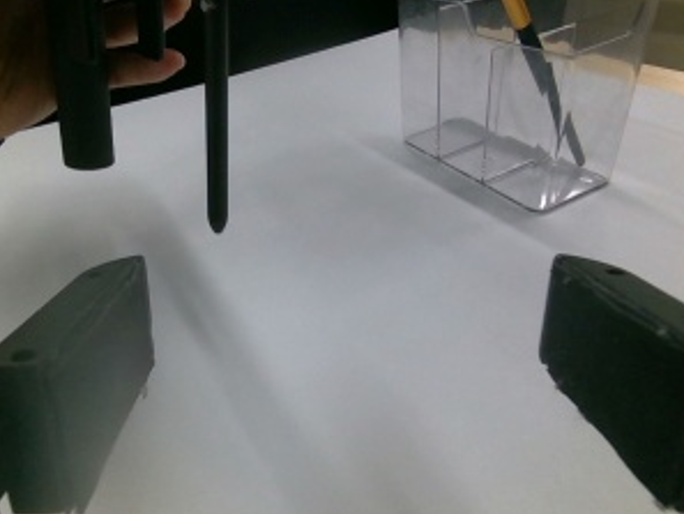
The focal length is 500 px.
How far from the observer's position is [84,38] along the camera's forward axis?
19.8 centimetres

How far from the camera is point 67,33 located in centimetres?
20.4

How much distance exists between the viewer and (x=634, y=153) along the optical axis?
12.39 inches

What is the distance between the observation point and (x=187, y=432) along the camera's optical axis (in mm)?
186

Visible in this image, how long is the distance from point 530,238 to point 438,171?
0.273 ft

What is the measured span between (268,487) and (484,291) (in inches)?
4.99

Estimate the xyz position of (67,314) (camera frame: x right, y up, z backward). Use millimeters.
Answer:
(-42, -9, -73)

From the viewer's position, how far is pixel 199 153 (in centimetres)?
38.0

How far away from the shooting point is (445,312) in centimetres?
22.4

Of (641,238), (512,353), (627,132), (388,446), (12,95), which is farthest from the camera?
(627,132)

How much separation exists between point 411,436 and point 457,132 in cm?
19.1

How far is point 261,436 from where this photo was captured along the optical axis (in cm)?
18.2

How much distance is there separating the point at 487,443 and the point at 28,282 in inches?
9.82

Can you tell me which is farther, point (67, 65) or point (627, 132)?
point (627, 132)

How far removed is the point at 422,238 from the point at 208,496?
6.37 inches

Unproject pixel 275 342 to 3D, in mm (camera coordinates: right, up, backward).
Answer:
(-30, -37, -219)

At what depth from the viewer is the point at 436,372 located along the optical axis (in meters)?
0.199

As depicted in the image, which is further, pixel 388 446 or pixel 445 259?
pixel 445 259

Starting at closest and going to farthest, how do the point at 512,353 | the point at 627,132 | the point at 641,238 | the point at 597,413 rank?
the point at 597,413 → the point at 512,353 → the point at 641,238 → the point at 627,132

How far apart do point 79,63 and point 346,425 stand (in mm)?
189

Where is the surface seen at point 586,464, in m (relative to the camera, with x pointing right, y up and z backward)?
(0.077, -0.066, -0.166)

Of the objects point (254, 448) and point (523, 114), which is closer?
point (254, 448)

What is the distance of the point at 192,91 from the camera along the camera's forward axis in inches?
19.82
